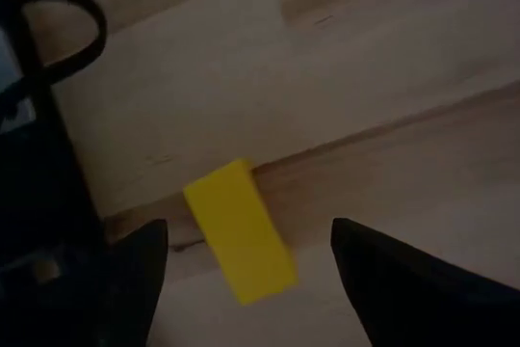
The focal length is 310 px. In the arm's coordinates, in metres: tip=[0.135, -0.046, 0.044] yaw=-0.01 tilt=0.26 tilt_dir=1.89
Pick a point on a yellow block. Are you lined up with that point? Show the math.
Yellow block: at (244, 240)
Spot straight below the gripper: (252, 213)
Error right in the picture ≈ -0.004 m
Error up in the picture ≈ -0.012 m
Picture right, in the arm's axes = (cos(yaw), sin(yaw)) = (cos(-0.01), sin(-0.01)) = (1.000, -0.010)
Picture up, in the arm's axes = (-sin(yaw), cos(yaw)) = (0.010, 1.000)
Move = error right × picture right + error up × picture up = -0.004 × (1.000, -0.010) + (-0.012) × (0.010, 1.000) = (-0.004, -0.012) m
Goal = tip + move = (0.135, -0.046) + (-0.004, -0.012) = (0.131, -0.058) m
Distance to move = √((-0.004)² + (-0.012)²) = 0.013 m
Lined up (within 0.02 m)? 0.013 < 0.02, so yes
